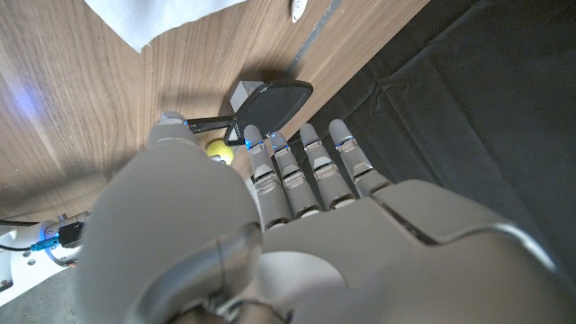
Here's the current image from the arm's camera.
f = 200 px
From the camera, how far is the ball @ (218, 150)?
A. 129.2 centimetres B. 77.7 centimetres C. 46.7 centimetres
C

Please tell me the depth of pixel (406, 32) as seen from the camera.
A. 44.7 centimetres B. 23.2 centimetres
A

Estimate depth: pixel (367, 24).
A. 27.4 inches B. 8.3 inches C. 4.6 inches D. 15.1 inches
D

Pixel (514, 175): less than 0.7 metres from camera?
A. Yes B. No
A

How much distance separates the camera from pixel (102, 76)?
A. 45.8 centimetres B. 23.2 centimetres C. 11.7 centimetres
B

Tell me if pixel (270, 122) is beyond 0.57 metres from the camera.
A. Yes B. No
B

